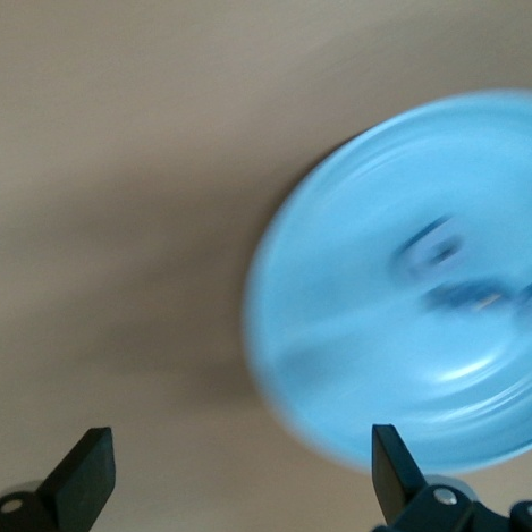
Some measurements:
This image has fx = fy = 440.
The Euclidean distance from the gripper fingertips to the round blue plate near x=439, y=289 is 12.8cm.
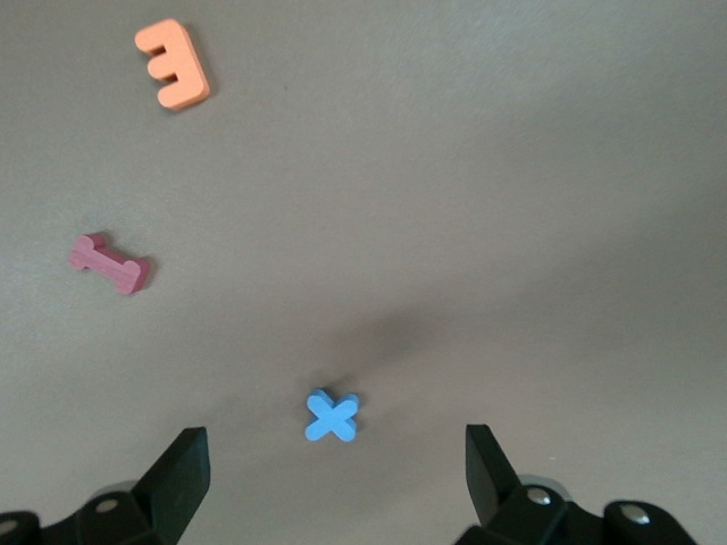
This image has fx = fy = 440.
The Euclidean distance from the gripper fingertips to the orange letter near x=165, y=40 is 17.3cm.
